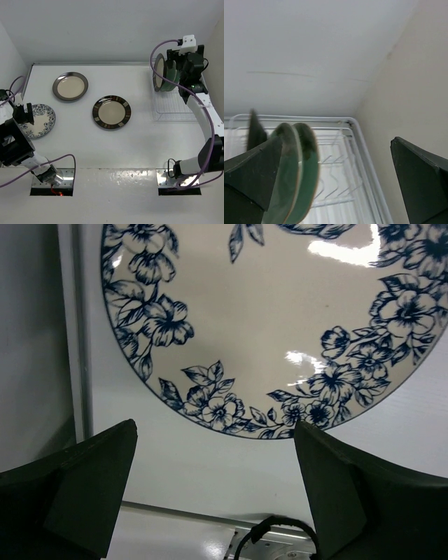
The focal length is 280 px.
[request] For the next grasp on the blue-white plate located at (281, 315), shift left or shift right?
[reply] right
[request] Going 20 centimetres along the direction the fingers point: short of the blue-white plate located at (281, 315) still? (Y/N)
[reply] N
